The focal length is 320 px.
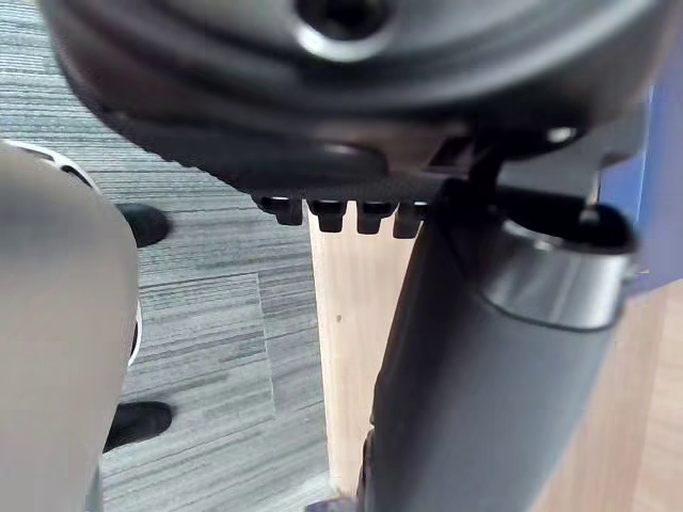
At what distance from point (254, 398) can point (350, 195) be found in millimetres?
668

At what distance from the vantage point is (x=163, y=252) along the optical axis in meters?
0.529

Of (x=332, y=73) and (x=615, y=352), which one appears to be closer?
(x=332, y=73)

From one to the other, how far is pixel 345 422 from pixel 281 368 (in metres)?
0.191

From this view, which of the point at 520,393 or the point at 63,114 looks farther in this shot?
the point at 63,114

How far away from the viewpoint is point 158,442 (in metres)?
0.576

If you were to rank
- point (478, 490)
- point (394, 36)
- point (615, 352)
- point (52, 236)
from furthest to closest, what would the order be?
point (615, 352), point (52, 236), point (478, 490), point (394, 36)

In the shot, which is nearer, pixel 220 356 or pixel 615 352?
pixel 615 352

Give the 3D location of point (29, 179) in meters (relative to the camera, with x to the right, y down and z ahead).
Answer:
(-0.130, -0.037, 0.125)

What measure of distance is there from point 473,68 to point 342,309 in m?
0.613

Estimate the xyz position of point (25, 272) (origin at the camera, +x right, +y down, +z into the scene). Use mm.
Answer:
(-119, 0, 113)

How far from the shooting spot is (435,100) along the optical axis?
41 mm

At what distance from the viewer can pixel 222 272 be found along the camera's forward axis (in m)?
0.579

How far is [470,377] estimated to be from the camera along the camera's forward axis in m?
0.052

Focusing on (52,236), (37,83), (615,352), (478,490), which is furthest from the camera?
(37,83)

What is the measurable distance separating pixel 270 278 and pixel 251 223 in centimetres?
11.3

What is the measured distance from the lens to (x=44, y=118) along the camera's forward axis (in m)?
0.432

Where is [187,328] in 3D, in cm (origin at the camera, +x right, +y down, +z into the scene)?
(-29.9, 10.0, 56.7)

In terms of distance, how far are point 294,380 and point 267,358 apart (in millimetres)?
83

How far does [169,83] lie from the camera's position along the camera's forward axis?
4.1 cm

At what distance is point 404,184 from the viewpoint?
2.38 inches

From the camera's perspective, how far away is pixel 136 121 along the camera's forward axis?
48mm

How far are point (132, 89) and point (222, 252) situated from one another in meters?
0.570
